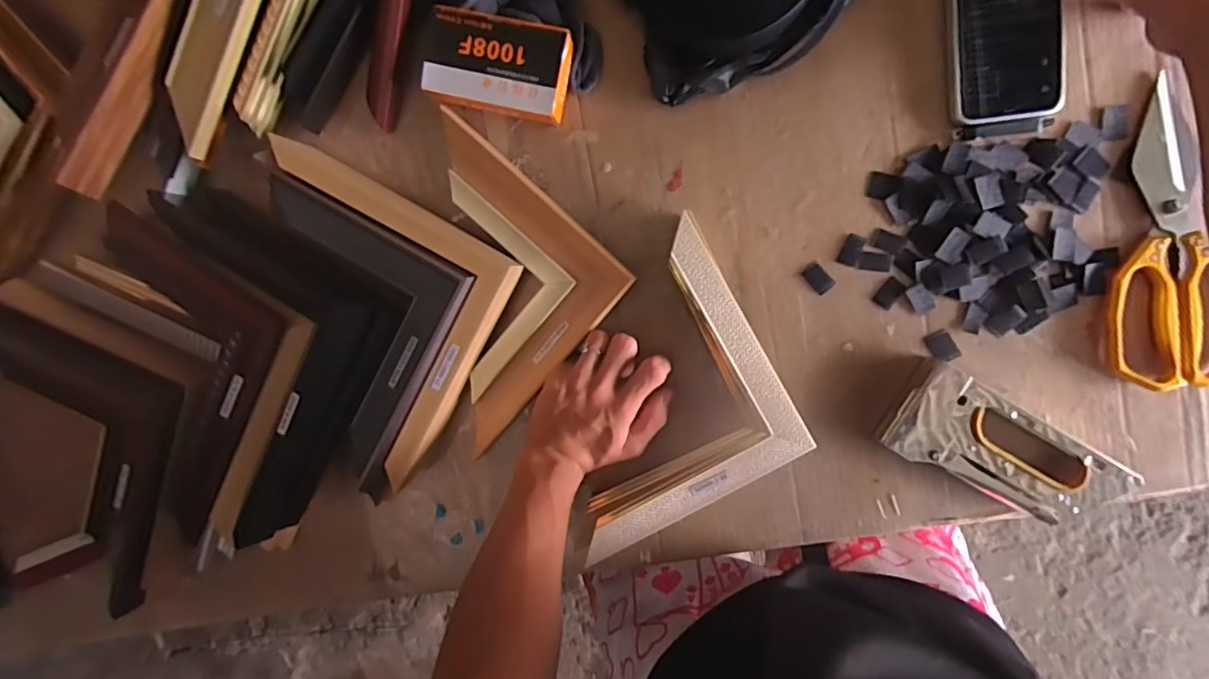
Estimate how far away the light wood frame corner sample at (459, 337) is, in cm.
42.9
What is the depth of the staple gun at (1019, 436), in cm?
43.3
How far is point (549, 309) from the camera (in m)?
0.439
